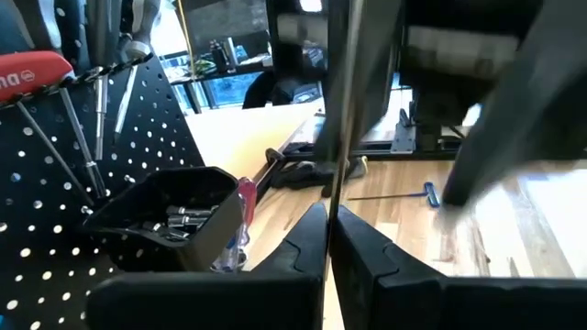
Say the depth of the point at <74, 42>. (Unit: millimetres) The depth is 261 mm.
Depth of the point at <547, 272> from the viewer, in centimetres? Around 39.6 cm.
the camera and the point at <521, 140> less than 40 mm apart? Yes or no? No
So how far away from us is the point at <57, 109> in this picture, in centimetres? It's roughly 24.2 cm from the lens.
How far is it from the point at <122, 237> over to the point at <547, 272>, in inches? Close to 20.0 in.
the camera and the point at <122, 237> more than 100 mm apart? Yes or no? Yes
